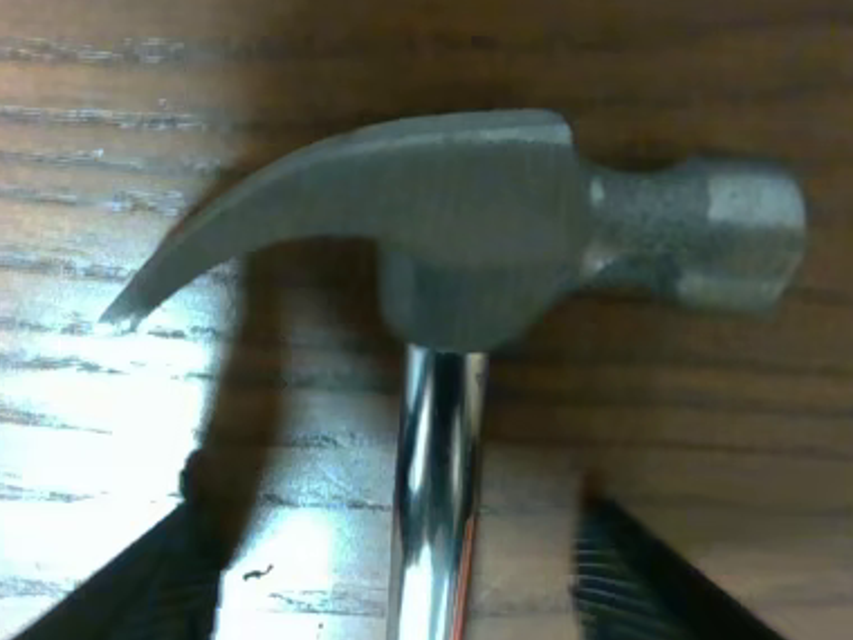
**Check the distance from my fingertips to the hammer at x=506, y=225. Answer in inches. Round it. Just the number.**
2

